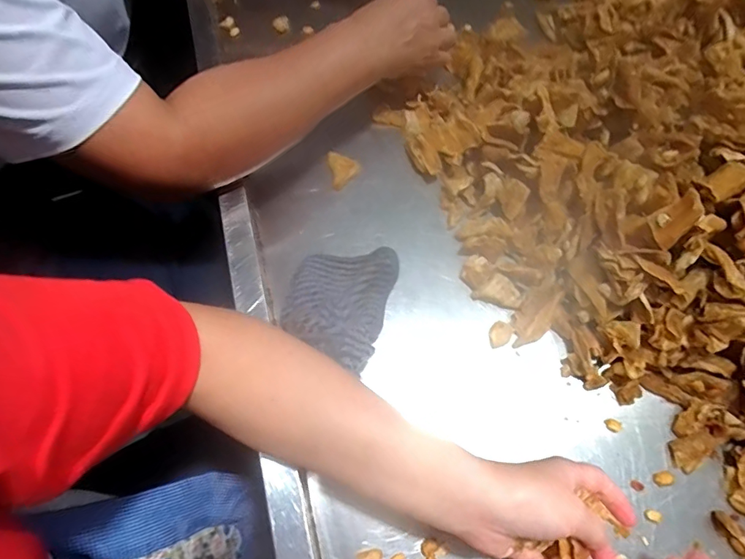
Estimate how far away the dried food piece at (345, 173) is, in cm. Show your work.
Endpoints: (337, 152), (337, 190)
Real size ≈ 4.0 cm
Size in the image = 190 - 152 = 38 px
Focal length ≈ 460 px
Distance = focal length × real size / size in the image = 460 × 4.0 / 38 = 48.4 cm
